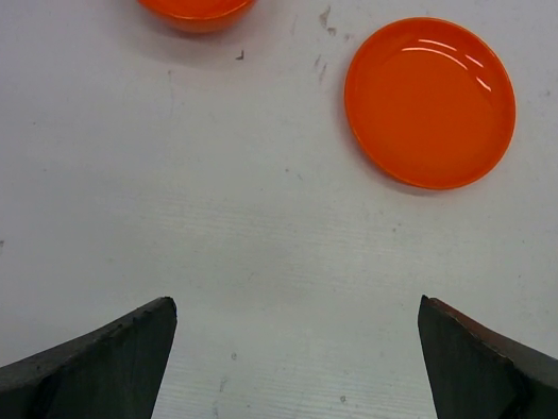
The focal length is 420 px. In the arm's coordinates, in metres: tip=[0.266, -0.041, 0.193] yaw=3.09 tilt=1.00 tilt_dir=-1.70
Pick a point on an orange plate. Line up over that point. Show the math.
Orange plate: at (429, 101)
Where the gripper would land: (272, 325)
Error right in the image ≈ 0.131 m
Error up in the image ≈ 0.191 m
Image right, in the arm's axes = (cos(yaw), sin(yaw)) = (cos(3.09), sin(3.09)) = (-0.999, 0.052)
Image up, in the arm's axes = (-sin(yaw), cos(yaw)) = (-0.052, -0.999)
Move = error right × image right + error up × image up = 0.131 × (-0.999, 0.052) + 0.191 × (-0.052, -0.999) = (-0.141, -0.184) m
Target = tip + move = (0.266, -0.041) + (-0.141, -0.184) = (0.125, -0.225) m
Distance to move = √((-0.141)² + (-0.184)²) = 0.232 m
Lined up already (within 0.02 m)? 0.232 ≥ 0.02, so no
